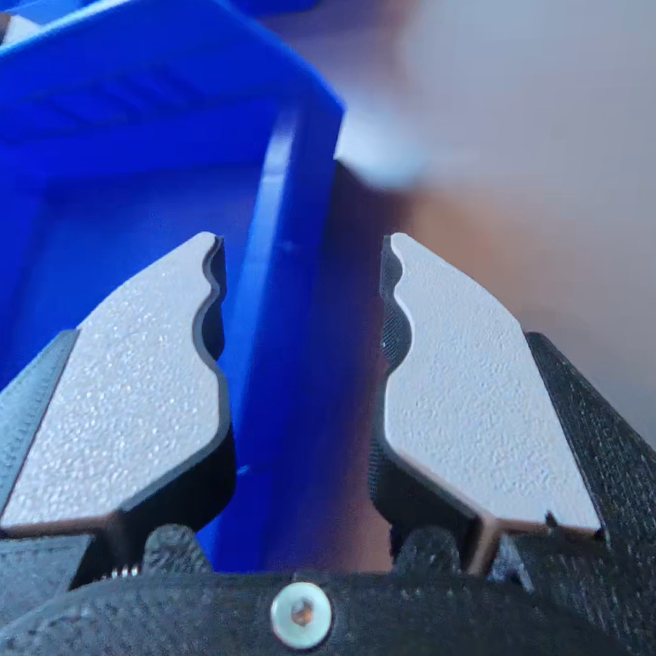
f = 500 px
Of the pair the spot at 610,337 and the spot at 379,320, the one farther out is the spot at 379,320.
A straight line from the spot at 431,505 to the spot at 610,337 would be 11.7 cm long.
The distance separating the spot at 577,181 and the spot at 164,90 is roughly 16.5 cm.
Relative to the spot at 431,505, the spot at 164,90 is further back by 12.7 cm.
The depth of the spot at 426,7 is 20.5 cm.
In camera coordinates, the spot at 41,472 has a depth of 6.8 cm.
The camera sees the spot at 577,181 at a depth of 16.8 cm.
